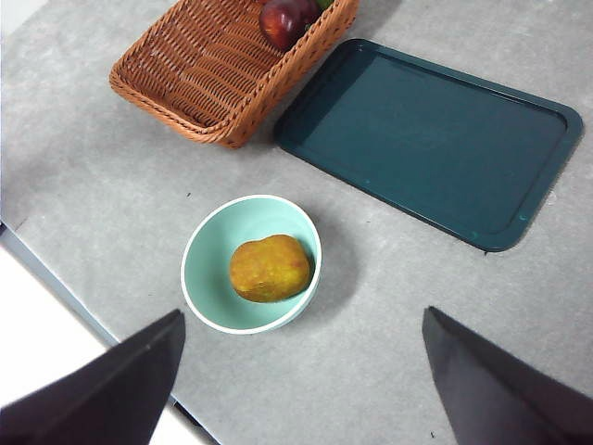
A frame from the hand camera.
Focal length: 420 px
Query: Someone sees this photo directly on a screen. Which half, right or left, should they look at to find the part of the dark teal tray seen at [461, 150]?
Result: right
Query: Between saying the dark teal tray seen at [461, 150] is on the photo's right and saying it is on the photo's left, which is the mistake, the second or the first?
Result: the second
